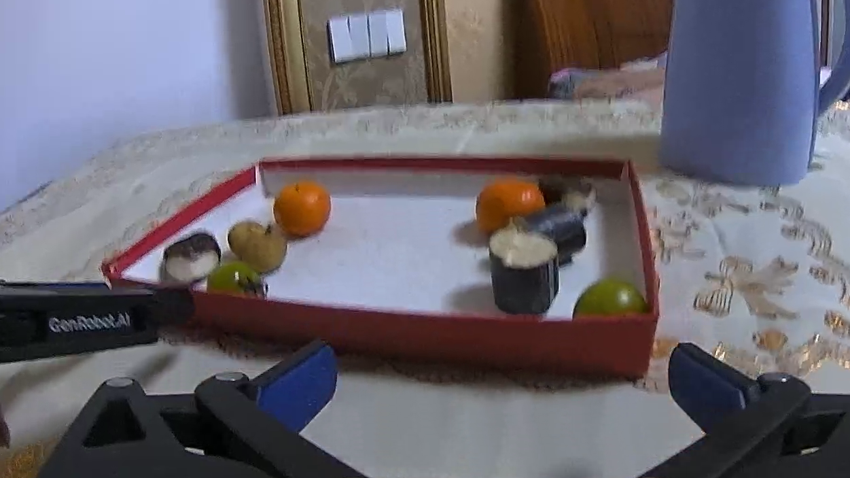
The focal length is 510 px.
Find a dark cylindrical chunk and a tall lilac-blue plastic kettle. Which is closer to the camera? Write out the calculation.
Dark cylindrical chunk: pixel (522, 256), depth ≈ 24.5 cm
Tall lilac-blue plastic kettle: pixel (745, 97), depth ≈ 37.4 cm
Compare the depths: 24.5 < 37.4
Closer: dark cylindrical chunk
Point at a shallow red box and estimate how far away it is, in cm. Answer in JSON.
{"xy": [393, 281], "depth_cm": 28.8}
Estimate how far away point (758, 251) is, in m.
0.29
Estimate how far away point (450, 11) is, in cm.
115.9
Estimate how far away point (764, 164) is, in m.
0.39
